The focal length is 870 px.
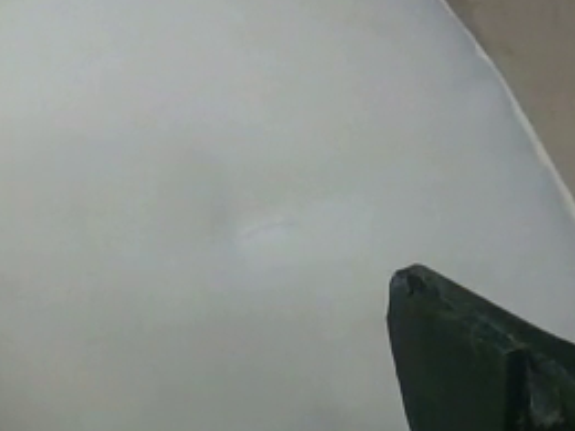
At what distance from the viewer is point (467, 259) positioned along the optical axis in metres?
0.20

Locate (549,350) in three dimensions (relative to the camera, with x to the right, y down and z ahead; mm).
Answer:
(31, 16, 110)

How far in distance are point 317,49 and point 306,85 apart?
0.035ft

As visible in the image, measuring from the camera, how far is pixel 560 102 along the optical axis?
34.4 cm

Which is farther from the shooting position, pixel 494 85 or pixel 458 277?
pixel 494 85

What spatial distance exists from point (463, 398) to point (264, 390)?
56 mm

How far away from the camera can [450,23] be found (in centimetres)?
24.0

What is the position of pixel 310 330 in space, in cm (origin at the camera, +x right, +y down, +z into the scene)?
(0.4, 2.3, 17.9)

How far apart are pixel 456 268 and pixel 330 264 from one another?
0.03 m

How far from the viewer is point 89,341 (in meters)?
0.16

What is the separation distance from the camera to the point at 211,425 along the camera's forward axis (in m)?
0.17

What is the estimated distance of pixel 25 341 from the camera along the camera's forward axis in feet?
0.52

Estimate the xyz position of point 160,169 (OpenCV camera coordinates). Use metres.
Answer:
(-0.027, -0.010, 0.179)

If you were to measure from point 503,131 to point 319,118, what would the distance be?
53 mm

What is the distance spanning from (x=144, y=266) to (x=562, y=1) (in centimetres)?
26.1

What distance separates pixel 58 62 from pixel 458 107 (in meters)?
0.10

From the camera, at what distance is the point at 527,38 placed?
13.96 inches

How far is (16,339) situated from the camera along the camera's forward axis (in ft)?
0.52

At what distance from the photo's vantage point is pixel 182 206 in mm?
178
